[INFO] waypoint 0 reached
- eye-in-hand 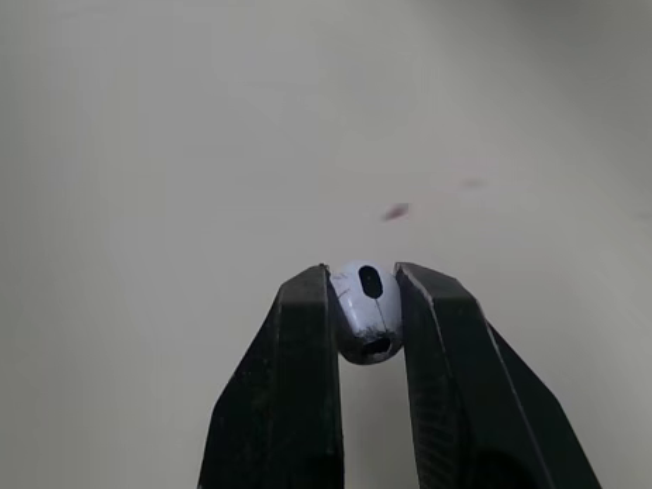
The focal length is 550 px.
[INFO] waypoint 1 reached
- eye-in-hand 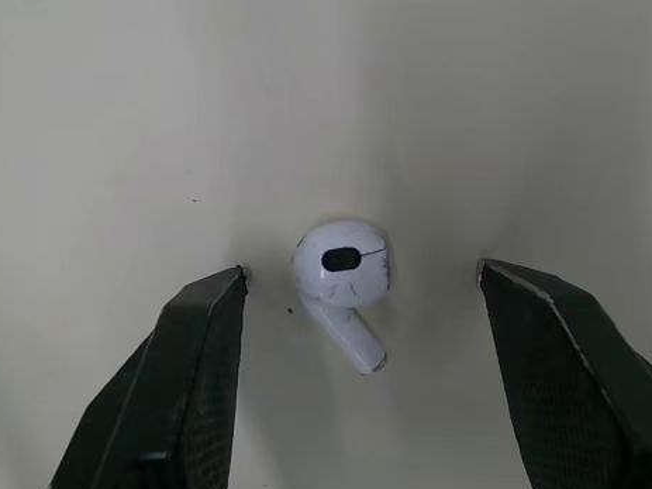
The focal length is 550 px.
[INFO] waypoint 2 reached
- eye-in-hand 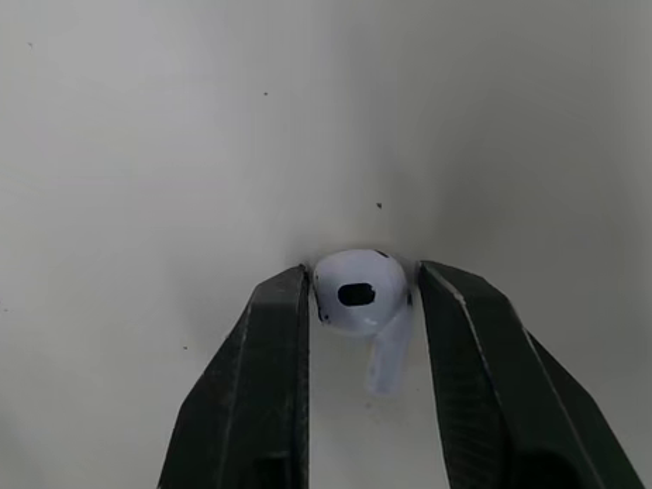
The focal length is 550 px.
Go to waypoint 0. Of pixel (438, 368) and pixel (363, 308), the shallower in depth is pixel (438, 368).
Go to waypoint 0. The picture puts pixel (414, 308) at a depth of 8.6cm.
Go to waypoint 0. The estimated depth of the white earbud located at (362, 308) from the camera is 9.3cm.
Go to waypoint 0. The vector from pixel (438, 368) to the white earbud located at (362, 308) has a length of 2.3cm.
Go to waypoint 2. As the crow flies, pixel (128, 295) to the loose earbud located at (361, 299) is 4.7cm.
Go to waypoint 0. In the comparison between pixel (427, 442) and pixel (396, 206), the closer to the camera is pixel (427, 442).
